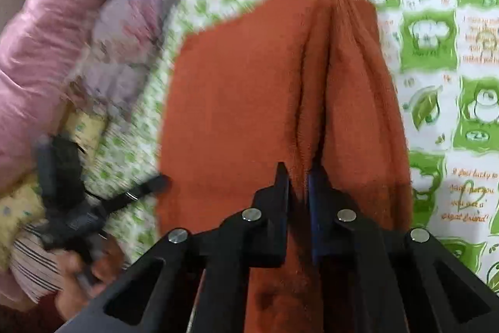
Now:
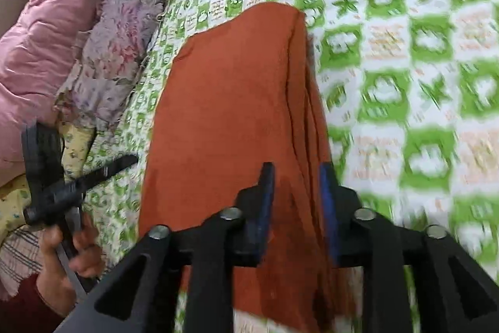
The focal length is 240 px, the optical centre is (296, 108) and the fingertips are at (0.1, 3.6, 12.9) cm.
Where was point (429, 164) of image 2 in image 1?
out of view
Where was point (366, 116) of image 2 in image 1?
[464, 138]
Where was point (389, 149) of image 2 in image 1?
[486, 184]
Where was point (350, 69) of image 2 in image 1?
[443, 73]
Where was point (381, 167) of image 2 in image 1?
[475, 205]
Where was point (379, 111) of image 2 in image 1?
[479, 133]
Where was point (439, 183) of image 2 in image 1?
out of view
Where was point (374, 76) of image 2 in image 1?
[474, 85]
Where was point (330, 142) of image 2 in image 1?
[417, 170]
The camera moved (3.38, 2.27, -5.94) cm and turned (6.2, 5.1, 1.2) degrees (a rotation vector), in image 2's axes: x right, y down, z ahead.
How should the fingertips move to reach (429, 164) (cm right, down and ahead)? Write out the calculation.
Same point in image 1: out of view, so can't triangulate
Estimated depth ≈ 14.3 cm
Right of the camera ≈ 9.2 cm
Down from the camera ≈ 3.9 cm
From the fingertips = (right, down, depth) - fingertips = (9.2, 3.9, 14.3) - (0.1, 3.6, 12.9) = (9.1, 0.3, 1.4) cm
Between the fingers? no
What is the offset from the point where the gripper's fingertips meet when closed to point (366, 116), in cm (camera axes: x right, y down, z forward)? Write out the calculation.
Same point in image 1: (464, 138)
Lens distortion: too large to triangulate
Estimated depth ≈ 17.8 cm
Right of the camera ≈ 5.4 cm
Down from the camera ≈ 0.7 cm
From the fingertips = (right, down, depth) - fingertips = (5.4, 0.7, 17.8) - (0.1, 3.6, 12.9) = (5.3, -2.9, 4.9) cm
Between the fingers? no
